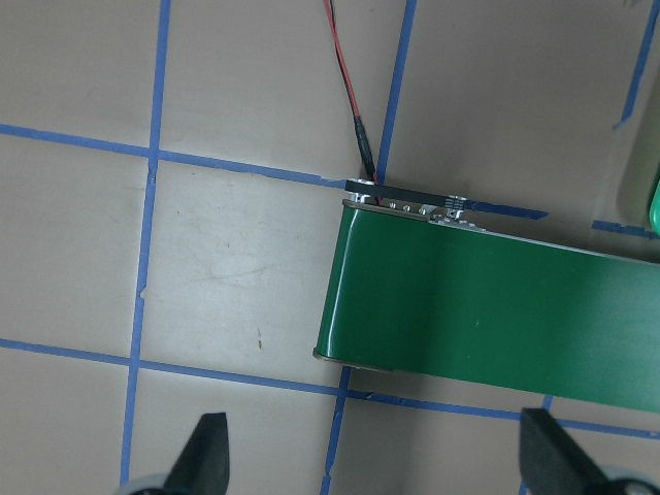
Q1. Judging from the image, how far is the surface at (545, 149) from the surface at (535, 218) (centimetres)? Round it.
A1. 7cm

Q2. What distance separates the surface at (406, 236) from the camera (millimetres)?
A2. 445mm

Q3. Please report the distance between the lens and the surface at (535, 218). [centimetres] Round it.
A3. 52cm

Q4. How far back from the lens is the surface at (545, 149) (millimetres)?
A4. 504mm

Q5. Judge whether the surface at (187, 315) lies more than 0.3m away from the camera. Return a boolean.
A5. true

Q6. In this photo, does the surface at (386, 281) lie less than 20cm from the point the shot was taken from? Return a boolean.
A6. false

